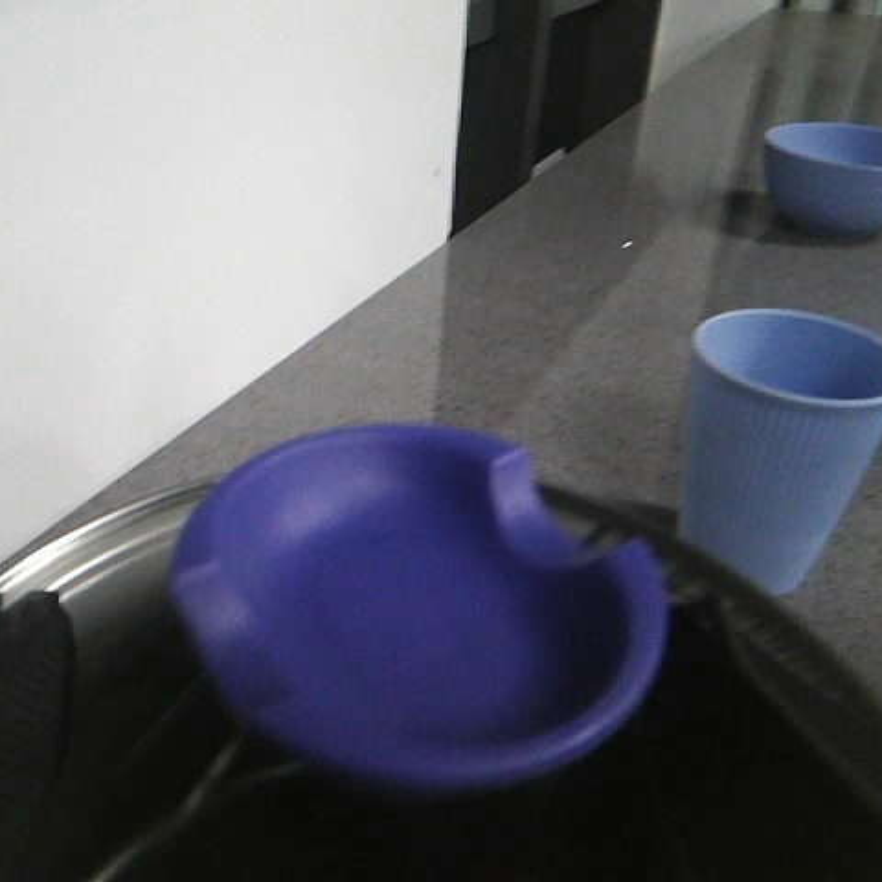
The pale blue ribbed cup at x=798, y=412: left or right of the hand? right
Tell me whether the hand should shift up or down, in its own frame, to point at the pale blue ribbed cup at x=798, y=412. down
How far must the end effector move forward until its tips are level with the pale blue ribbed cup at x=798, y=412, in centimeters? 21.8
